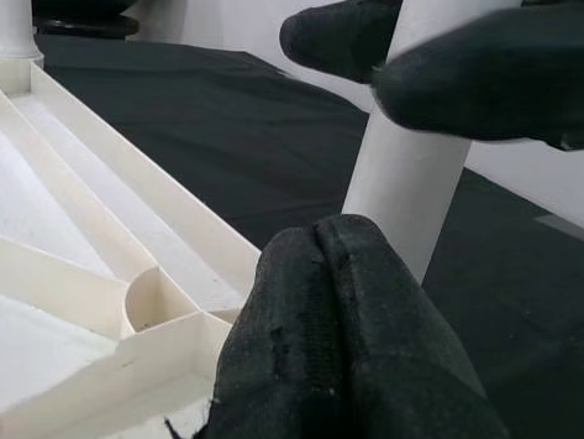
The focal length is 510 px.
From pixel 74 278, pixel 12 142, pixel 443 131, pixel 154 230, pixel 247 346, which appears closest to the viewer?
pixel 247 346

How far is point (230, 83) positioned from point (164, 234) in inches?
20.72

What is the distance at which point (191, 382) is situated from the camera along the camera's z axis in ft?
0.637

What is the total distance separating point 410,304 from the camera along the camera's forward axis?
6.6cm

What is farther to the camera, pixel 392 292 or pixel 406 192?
pixel 406 192

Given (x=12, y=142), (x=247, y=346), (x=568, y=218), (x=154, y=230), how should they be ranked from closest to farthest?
(x=247, y=346)
(x=154, y=230)
(x=12, y=142)
(x=568, y=218)

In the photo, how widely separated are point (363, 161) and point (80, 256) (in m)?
0.167

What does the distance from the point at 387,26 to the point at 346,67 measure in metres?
0.018

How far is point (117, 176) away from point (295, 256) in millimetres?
298

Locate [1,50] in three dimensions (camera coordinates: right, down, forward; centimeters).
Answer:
(-28.9, -16.9, 48.8)

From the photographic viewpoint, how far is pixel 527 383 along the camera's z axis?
27.4 centimetres

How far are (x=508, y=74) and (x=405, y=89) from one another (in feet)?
0.067

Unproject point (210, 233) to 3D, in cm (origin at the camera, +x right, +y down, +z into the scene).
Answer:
(-4.3, 0.7, 27.2)

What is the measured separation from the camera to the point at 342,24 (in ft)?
0.510

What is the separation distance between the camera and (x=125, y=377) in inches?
6.99

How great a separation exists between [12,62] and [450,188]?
47.6 cm

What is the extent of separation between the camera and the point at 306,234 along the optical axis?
8.6 cm

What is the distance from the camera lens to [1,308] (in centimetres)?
22.9

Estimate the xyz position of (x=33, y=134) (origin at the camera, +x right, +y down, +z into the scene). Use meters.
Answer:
(-0.183, -0.061, 0.352)

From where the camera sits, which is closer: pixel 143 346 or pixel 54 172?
pixel 143 346

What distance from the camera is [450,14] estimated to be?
13.9 centimetres

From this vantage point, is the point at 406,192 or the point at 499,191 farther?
the point at 499,191

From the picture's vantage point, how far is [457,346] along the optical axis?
0.065 m
